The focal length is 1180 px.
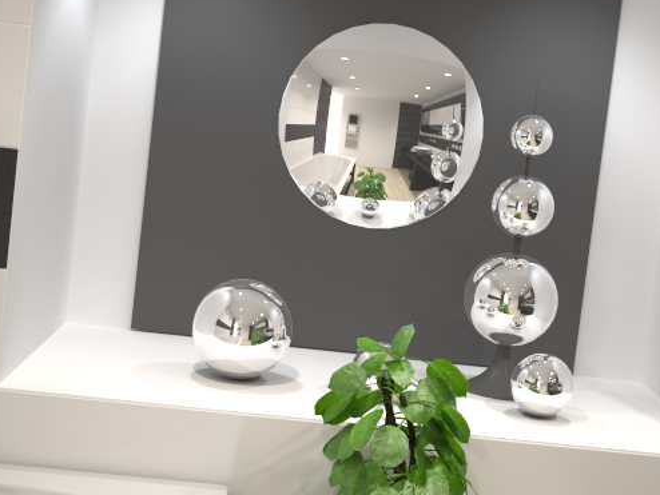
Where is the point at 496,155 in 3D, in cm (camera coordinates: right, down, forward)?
(51, -28, 357)

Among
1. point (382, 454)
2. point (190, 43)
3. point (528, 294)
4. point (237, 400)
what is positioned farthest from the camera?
point (190, 43)

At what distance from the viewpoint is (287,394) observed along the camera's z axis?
9.93ft

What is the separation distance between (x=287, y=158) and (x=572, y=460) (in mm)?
1269

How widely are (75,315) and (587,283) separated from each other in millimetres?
1569

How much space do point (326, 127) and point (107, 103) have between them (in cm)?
66

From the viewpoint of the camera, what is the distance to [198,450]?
2.81 meters

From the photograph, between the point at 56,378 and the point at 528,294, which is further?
the point at 528,294

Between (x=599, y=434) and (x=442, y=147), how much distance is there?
1009mm

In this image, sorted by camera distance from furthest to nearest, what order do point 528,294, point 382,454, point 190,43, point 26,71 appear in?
point 190,43
point 528,294
point 26,71
point 382,454

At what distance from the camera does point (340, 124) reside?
350 cm

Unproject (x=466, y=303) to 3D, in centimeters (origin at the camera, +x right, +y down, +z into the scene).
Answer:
(38, 16, 329)

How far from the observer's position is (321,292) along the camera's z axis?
3.60m

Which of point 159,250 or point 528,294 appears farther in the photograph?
point 159,250

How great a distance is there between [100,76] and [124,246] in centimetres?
51

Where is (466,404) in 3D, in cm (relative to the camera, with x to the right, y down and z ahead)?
(36, 41, 313)

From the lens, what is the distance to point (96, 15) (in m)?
3.51

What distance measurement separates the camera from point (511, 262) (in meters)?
3.24

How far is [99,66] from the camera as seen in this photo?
11.6 ft

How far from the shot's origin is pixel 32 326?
123 inches

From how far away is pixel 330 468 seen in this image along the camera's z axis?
9.27 ft

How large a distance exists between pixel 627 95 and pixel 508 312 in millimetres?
871

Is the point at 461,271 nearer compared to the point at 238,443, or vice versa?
the point at 238,443
